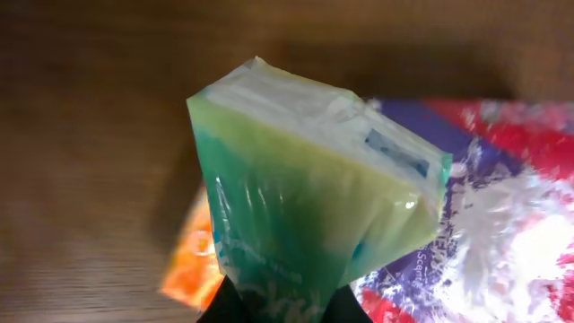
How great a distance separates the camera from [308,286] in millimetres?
68

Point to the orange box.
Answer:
(186, 269)

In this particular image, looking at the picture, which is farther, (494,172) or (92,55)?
(92,55)

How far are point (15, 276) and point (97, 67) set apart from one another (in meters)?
0.126

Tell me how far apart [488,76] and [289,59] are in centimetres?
11.1

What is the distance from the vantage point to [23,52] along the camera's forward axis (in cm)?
14.5

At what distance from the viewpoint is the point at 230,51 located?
151mm

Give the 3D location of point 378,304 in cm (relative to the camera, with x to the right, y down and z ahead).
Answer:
(3.4, 5.4, 10.9)

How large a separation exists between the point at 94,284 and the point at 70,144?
0.080 meters

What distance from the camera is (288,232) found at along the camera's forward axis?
70mm

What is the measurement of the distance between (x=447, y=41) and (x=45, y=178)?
0.229m

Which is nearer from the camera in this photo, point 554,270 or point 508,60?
point 554,270

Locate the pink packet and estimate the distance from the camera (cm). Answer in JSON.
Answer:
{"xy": [511, 207], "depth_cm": 10.6}

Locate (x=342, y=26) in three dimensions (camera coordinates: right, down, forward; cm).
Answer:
(2.8, -7.1, 15.2)

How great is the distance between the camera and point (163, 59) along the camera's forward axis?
0.149 metres

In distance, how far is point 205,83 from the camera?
0.152 metres

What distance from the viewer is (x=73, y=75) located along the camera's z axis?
148 mm

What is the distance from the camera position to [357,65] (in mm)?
155
